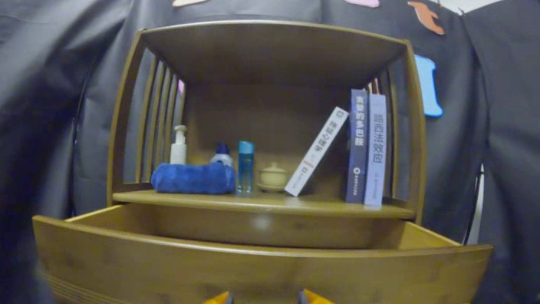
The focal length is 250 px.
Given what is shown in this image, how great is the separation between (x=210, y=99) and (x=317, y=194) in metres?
0.474

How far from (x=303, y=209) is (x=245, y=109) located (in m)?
0.491

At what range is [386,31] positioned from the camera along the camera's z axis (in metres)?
0.944

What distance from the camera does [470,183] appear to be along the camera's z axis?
89.8cm

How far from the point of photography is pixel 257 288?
161 mm

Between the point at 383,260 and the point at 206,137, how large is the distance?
26.98 inches

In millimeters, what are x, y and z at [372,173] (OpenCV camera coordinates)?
(209, 45, 484)

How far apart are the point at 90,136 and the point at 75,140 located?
0.213 feet

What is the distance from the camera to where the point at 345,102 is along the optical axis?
0.800 m

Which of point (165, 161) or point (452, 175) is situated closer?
point (165, 161)

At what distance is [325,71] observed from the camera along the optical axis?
67.1 centimetres

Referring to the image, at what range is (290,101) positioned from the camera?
0.792 m

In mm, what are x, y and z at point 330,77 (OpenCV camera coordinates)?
(176, -261, 714)

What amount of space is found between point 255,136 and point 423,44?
992 millimetres

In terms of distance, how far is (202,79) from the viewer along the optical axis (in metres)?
0.744

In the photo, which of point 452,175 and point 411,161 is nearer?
point 411,161

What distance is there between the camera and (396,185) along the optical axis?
49.9cm

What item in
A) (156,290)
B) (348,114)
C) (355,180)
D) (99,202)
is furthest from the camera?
(99,202)

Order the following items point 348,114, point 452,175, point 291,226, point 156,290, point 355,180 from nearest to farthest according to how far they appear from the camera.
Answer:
1. point 156,290
2. point 291,226
3. point 355,180
4. point 348,114
5. point 452,175

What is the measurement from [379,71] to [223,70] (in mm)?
430

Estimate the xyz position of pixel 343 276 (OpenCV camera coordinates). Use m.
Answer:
(0.057, 0.105, 0.161)

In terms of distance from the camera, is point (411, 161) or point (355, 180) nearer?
point (411, 161)

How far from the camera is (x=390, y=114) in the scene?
538 mm
